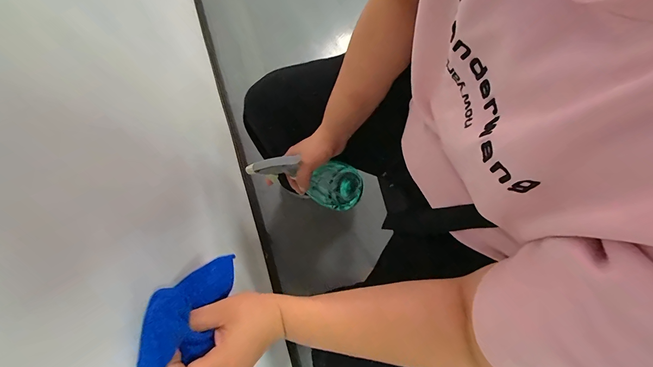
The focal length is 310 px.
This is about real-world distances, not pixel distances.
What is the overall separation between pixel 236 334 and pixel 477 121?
0.27m

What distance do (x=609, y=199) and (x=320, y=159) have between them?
341 mm

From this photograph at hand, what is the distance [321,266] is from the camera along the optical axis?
94.1cm

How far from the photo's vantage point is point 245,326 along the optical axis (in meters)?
0.27

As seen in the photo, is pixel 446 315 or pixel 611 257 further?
pixel 446 315

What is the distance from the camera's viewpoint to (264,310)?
290 millimetres

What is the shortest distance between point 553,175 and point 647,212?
4.8 cm

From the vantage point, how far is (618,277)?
5.80 inches

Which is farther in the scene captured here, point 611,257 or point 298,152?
point 298,152

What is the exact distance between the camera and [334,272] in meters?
0.93

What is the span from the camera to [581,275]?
0.547ft

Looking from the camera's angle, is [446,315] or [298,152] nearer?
[446,315]

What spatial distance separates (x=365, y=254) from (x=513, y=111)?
0.77m

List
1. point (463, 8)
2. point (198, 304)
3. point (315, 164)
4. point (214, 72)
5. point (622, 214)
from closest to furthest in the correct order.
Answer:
point (622, 214) < point (463, 8) < point (198, 304) < point (315, 164) < point (214, 72)

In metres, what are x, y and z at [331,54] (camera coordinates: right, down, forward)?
(0.019, -0.520, 1.229)

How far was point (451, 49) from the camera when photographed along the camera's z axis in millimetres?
253

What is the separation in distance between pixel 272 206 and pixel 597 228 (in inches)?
35.25

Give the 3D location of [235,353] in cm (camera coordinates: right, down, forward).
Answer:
(-7.8, 14.6, 26.3)

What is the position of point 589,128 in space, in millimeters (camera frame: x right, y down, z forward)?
(136, -28, 158)

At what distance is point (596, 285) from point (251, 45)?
1.09 meters

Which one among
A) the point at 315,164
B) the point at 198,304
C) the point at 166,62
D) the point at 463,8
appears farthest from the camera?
the point at 166,62

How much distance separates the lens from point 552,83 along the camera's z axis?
18.5 centimetres

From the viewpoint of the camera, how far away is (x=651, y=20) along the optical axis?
142 mm
